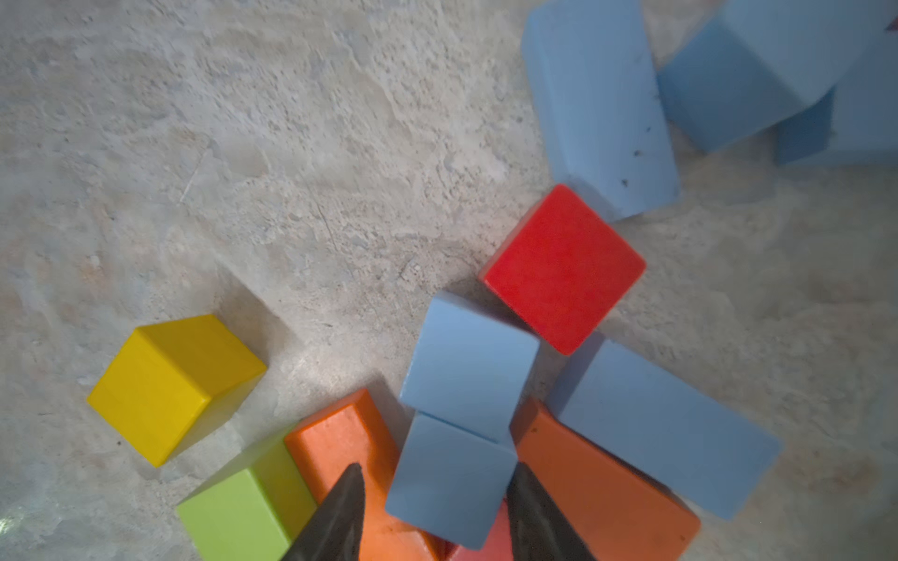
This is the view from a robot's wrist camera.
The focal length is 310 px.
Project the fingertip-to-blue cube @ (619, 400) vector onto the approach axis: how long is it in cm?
1.5
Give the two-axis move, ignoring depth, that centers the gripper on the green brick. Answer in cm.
6.1 to the left and 1.4 down
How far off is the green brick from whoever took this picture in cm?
10.0
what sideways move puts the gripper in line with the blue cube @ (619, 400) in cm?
5.9 to the right
